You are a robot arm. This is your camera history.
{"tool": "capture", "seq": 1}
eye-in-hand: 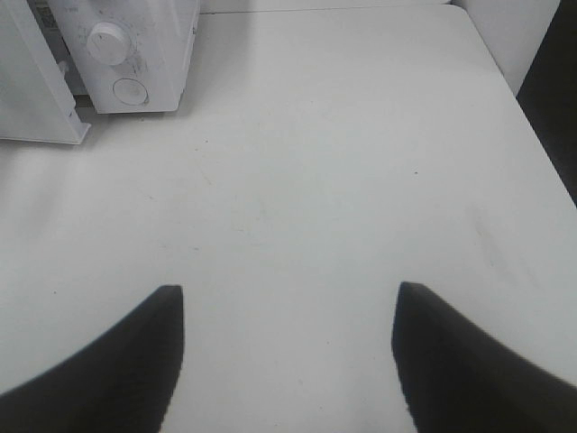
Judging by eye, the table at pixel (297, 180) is 47cm from the camera.
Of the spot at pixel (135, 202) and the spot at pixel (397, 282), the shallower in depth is the spot at pixel (397, 282).
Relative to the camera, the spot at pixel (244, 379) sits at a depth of 34cm.
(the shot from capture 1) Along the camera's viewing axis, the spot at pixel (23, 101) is 46cm out.
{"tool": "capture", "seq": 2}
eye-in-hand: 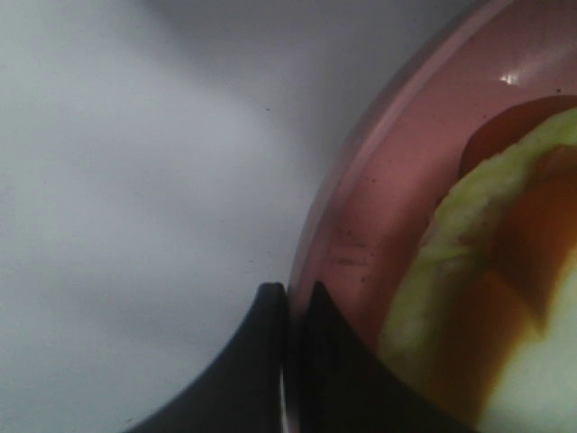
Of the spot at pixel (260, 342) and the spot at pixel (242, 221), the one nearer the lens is the spot at pixel (260, 342).
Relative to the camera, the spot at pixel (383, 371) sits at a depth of 8cm.
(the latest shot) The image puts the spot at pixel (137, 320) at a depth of 25cm.
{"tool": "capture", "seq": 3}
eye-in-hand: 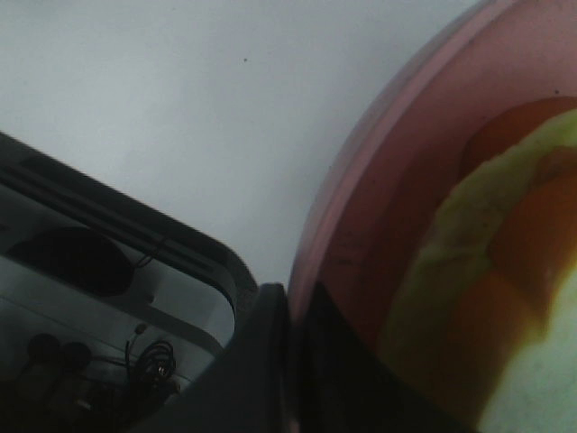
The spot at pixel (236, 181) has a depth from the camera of 27cm.
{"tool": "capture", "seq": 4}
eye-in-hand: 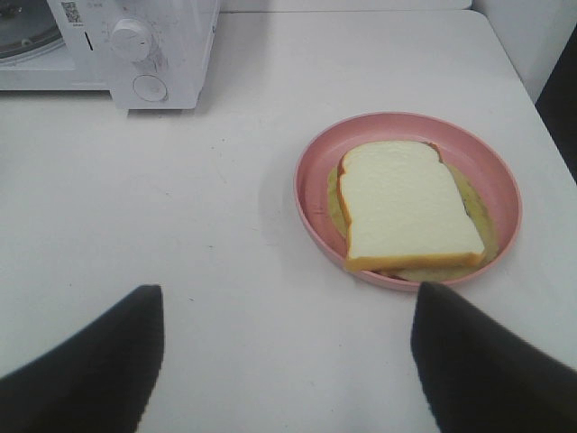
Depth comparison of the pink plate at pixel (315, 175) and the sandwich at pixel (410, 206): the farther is the pink plate.
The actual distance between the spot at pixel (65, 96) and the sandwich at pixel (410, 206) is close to 44cm.
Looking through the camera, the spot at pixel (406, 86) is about 57cm away.
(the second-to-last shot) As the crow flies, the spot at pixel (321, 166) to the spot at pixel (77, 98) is 14cm.
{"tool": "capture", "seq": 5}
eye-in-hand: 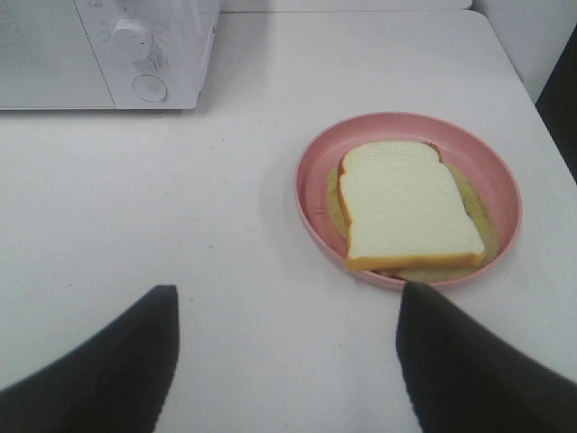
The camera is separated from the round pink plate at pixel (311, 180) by 45cm.
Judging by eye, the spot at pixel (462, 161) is 46cm from the camera.
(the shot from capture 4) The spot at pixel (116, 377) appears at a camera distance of 9cm.
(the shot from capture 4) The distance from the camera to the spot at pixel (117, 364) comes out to 9cm.
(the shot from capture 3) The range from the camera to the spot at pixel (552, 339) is 11cm.
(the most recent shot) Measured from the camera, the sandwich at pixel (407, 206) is 38cm away.
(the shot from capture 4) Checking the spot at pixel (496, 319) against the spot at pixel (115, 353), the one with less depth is the spot at pixel (115, 353).
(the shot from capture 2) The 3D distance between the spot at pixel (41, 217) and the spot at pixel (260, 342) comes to 18cm.
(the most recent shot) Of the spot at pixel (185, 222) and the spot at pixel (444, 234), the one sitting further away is the spot at pixel (185, 222).
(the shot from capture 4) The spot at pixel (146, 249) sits 42cm from the camera.
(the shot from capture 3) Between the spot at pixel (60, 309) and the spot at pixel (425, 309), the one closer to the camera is the spot at pixel (425, 309).
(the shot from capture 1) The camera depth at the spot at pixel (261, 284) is 39cm.
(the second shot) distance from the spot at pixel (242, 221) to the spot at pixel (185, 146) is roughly 5cm
